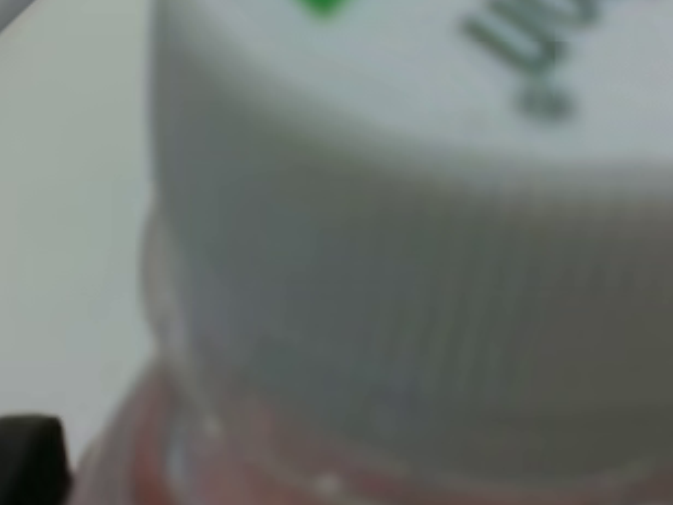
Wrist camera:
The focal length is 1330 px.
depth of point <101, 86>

Point <101, 86> sits about 0.389 m away.

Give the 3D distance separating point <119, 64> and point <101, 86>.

Roughly 0.011 m.

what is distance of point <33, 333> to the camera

0.318 m or so.

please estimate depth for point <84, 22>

Roughly 0.412 m.

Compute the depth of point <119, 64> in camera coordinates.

0.396 m or so.

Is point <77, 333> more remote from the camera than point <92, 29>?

no

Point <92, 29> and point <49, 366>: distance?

Around 0.138 m, point to point.

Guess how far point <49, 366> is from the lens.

Approximately 0.311 m.

